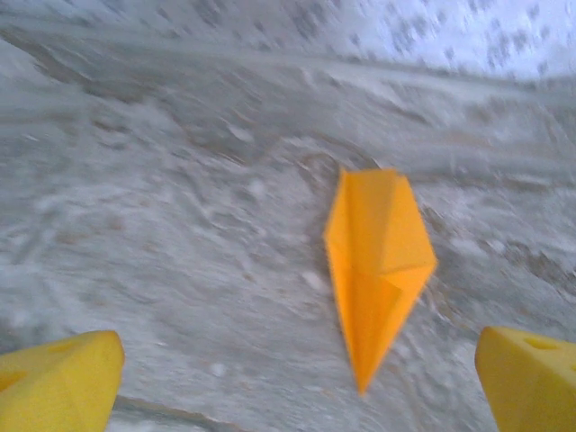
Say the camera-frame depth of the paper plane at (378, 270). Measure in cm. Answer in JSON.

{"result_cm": 29.9}

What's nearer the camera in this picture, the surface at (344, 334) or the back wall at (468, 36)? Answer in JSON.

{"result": "surface at (344, 334)"}

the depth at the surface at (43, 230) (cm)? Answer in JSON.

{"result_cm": 33.2}

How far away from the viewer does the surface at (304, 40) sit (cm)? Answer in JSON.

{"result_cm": 42.6}

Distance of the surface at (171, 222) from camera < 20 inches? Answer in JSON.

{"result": true}

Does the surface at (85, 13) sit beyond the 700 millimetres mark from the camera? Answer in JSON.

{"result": false}

